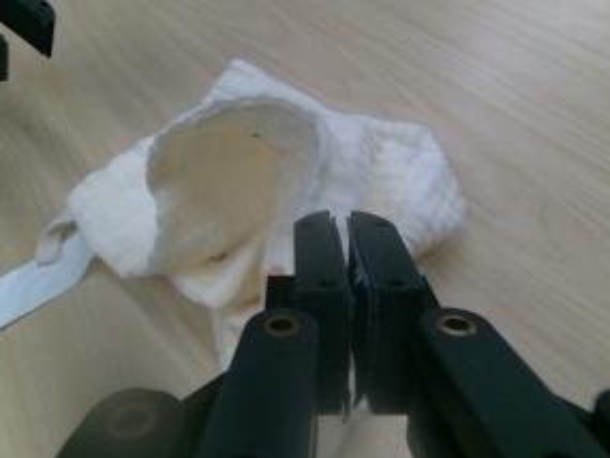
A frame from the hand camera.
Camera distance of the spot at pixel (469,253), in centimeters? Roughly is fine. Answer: 20
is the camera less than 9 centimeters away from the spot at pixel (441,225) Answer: No.
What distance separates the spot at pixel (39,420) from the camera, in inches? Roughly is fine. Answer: 7
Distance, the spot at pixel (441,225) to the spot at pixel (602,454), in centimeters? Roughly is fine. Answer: 14
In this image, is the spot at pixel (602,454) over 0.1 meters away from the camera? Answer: No.
